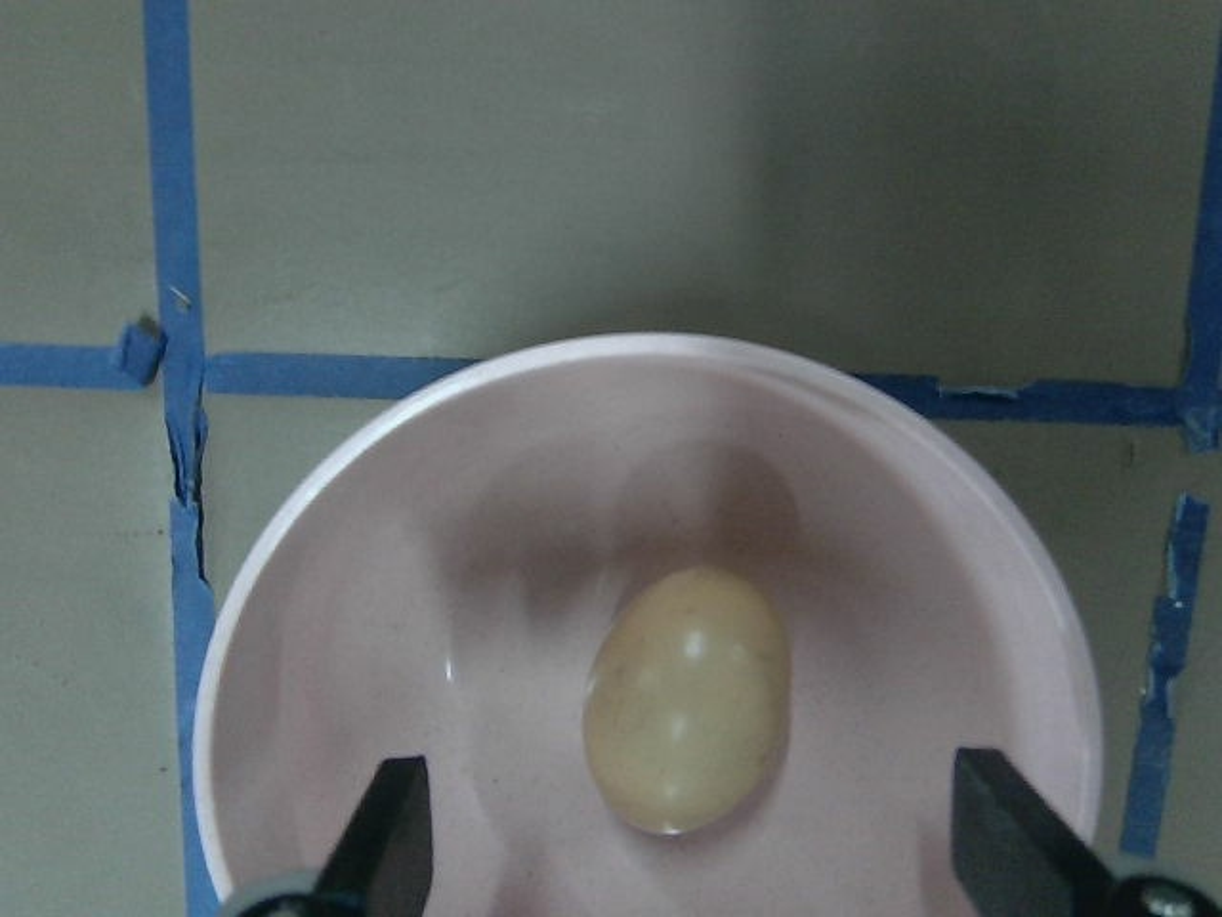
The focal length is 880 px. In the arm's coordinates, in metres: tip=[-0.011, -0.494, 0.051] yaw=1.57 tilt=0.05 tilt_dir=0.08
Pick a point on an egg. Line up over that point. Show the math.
Egg: at (684, 725)
Spot straight below the gripper: (678, 738)
Gap right in the image ≈ 0.001 m
Gap up in the image ≈ 0.002 m
Image right, in the arm's axes = (cos(yaw), sin(yaw)) = (cos(1.57), sin(1.57)) = (0.001, 1.000)
Image up, in the arm's axes = (-sin(yaw), cos(yaw)) = (-1.000, 0.001)
Move = gap right × image right + gap up × image up = 0.001 × (0.001, 1.000) + 0.002 × (-1.000, 0.001) = (-0.002, 0.001) m
Goal = tip + move = (-0.011, -0.494) + (-0.002, 0.001) = (-0.013, -0.493) m
Distance to move = √((-0.002)² + 0.001²) = 0.002 m
Lined up already (within 0.02 m)? 0.002 < 0.02, so yes
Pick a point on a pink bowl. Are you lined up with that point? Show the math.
Pink bowl: at (422, 606)
Spot straight below the gripper: (678, 738)
Gap right in the image ≈ -0.055 m
Gap up in the image ≈ 0.020 m
Image right, in the arm's axes = (cos(yaw), sin(yaw)) = (cos(1.57), sin(1.57)) = (0.001, 1.000)
Image up, in the arm's axes = (-sin(yaw), cos(yaw)) = (-1.000, 0.001)
Move = gap right × image right + gap up × image up = -0.055 × (0.001, 1.000) + 0.020 × (-1.000, 0.001) = (-0.020, -0.055) m
Goal = tip + move = (-0.011, -0.494) + (-0.020, -0.055) = (-0.031, -0.549) m
Distance to move = √((-0.020)² + (-0.055)²) = 0.059 m
Lined up (within 0.02 m)? 0.059 ≥ 0.02, so no
